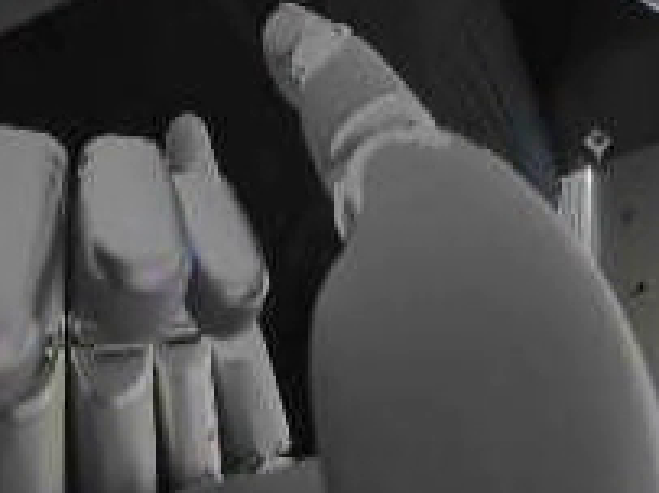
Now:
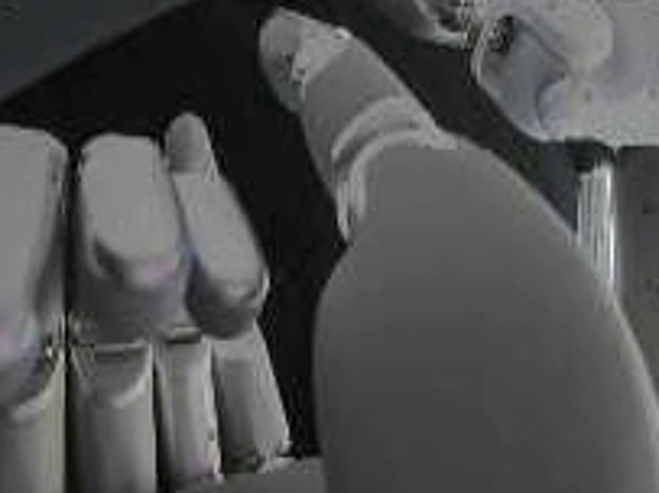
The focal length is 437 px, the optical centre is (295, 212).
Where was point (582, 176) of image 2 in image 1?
[562, 179]
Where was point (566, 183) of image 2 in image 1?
[550, 186]
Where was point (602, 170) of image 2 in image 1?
[583, 173]
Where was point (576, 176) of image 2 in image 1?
[556, 179]
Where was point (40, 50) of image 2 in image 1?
out of view
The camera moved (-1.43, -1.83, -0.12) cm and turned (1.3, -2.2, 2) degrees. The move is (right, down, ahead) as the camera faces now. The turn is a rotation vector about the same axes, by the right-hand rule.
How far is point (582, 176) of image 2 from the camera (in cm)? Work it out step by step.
Same point in image 1: (562, 179)
Lens distortion: too large to triangulate
Depth by eye ≈ 249.0 cm
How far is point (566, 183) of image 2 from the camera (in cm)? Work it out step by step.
Same point in image 1: (550, 186)
Lens distortion: too large to triangulate
Depth by eye ≈ 236.0 cm
